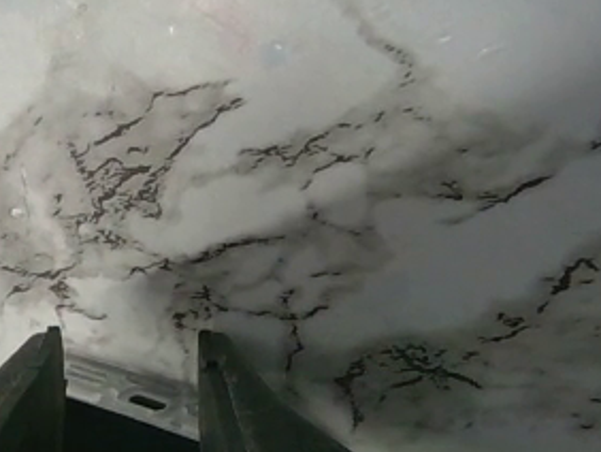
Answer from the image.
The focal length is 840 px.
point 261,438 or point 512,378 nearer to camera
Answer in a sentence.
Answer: Point 261,438 is nearer.
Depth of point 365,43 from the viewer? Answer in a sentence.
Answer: It's 107 mm away.
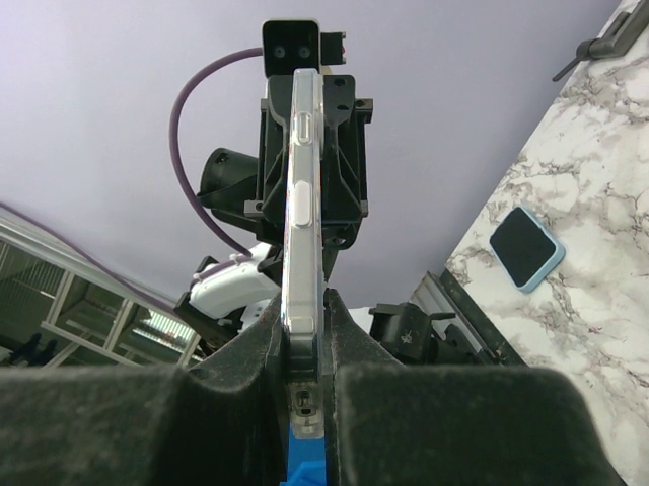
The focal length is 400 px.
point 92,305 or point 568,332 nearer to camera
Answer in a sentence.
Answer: Point 568,332 is nearer.
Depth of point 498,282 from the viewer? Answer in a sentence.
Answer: It's 569 mm away.
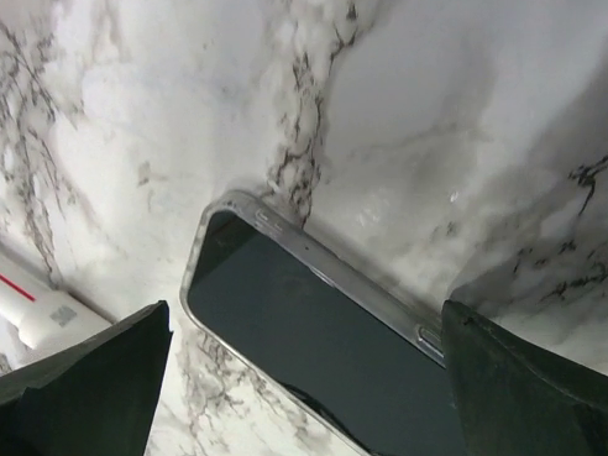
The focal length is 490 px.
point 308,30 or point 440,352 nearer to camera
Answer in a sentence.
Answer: Point 308,30 is nearer.
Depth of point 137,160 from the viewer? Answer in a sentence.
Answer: It's 186 mm away.
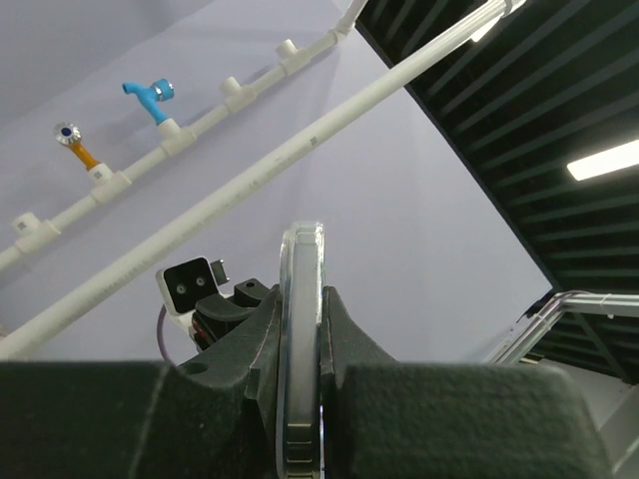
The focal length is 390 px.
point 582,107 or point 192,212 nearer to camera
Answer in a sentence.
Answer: Point 192,212 is nearer.
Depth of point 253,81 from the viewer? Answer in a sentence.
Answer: It's 838 mm away.
